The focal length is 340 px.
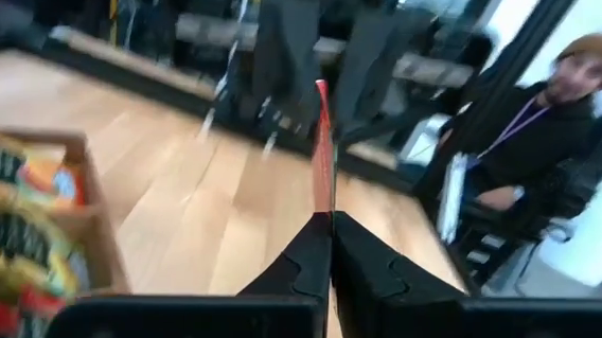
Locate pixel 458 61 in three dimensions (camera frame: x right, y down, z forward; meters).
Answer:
(0.093, -0.063, 0.203)

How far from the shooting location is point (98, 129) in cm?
43.4

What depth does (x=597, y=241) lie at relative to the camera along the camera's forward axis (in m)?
2.33

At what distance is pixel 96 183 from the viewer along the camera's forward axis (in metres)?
0.28

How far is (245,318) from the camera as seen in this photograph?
35 mm

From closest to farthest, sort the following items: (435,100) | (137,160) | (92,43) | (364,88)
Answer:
1. (364,88)
2. (435,100)
3. (137,160)
4. (92,43)

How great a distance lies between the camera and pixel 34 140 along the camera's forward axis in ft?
0.90

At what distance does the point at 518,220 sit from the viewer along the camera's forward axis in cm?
68.5

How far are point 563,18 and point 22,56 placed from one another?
2.652 ft

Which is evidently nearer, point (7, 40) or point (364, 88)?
point (364, 88)

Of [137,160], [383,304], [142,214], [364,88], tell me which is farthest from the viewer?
[137,160]

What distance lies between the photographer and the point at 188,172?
0.43 meters

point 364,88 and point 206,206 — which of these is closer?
point 364,88

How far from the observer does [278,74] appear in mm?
183

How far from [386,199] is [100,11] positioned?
200.0 centimetres

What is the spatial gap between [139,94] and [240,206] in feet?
0.96

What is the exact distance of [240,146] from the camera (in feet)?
1.81

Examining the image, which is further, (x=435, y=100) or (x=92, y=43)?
(x=92, y=43)

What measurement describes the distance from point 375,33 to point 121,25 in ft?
7.38

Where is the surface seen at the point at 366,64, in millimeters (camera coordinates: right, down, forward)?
(32, -52, 170)

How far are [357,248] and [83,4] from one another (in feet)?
7.47

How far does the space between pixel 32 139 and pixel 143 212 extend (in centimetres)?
11.4

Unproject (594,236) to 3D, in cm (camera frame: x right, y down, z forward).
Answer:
(199.5, 46.2, 233.1)
